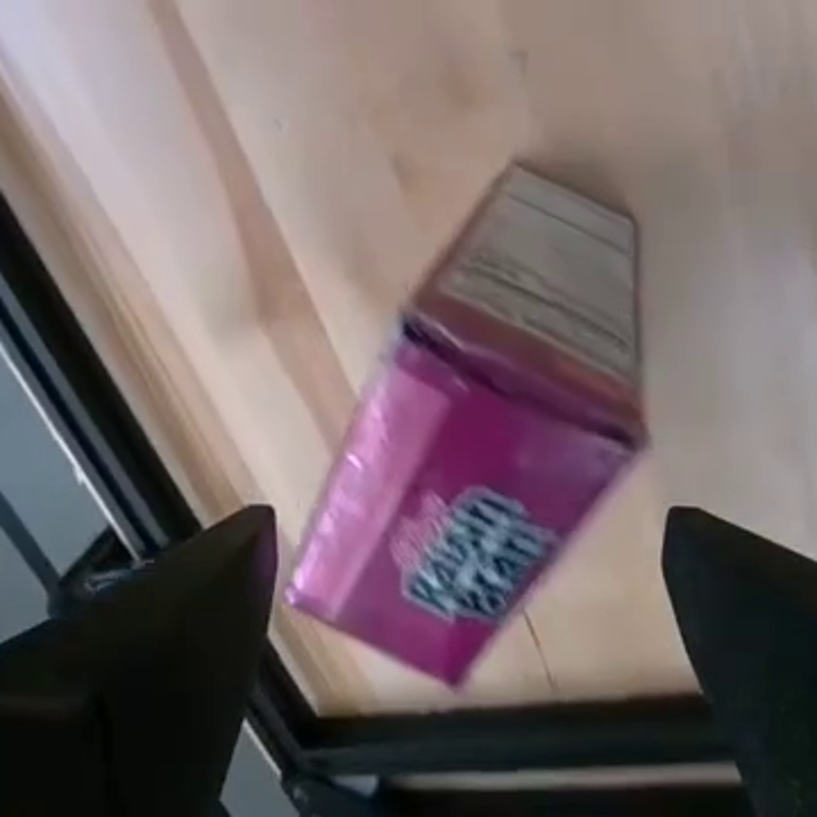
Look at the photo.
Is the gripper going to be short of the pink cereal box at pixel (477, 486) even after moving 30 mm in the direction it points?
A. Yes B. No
B
